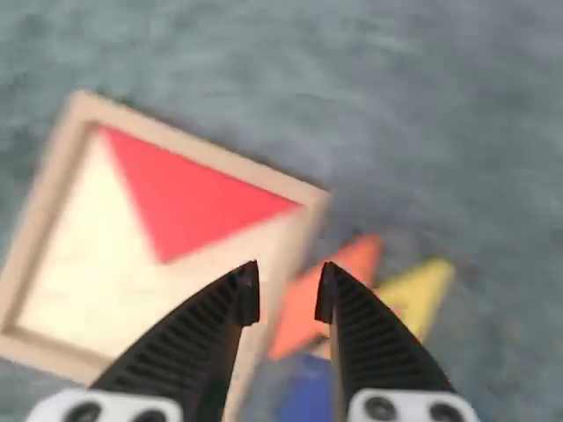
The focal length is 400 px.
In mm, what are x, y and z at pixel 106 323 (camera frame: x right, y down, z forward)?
(-79, 55, 188)

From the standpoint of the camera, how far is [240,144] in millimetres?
188

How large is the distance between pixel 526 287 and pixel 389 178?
89 mm

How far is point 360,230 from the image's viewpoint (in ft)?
0.637

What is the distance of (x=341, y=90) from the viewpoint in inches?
7.40

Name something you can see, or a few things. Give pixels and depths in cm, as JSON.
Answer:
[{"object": "tray", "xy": [53, 176], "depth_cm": 17.5}]

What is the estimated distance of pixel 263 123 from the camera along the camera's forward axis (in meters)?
0.188

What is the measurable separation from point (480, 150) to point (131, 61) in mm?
169

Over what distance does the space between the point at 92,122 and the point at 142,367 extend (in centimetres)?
13.0

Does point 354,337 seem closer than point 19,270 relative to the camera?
Yes

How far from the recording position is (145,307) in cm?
18.8

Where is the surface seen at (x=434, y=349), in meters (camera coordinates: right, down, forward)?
(0.079, 0.072, 0.200)

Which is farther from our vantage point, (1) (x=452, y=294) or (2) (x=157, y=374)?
(1) (x=452, y=294)

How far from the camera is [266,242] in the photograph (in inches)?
7.44

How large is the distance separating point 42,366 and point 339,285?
14.8cm

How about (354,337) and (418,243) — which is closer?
(354,337)

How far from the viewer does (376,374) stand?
0.083 meters

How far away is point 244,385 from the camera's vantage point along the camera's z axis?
18.7 centimetres
